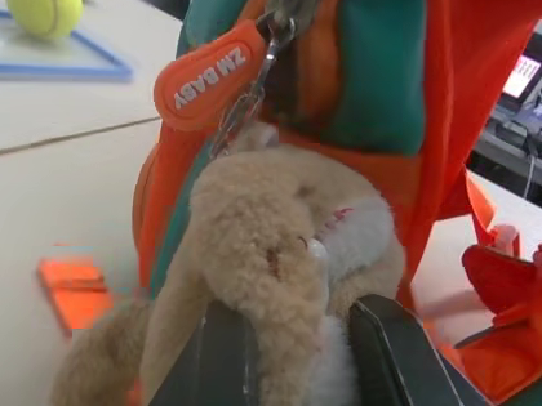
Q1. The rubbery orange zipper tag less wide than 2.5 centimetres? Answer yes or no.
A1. yes

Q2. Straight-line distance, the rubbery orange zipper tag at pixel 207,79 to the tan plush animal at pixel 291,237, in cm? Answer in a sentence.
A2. It comes to 3.9 centimetres.

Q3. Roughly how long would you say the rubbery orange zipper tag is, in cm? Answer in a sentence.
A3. My estimate is 2.5 centimetres.

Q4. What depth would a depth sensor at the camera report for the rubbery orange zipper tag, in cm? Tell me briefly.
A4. About 10.2 centimetres.

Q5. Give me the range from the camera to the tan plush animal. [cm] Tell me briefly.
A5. Somewhere near 8.6 centimetres.

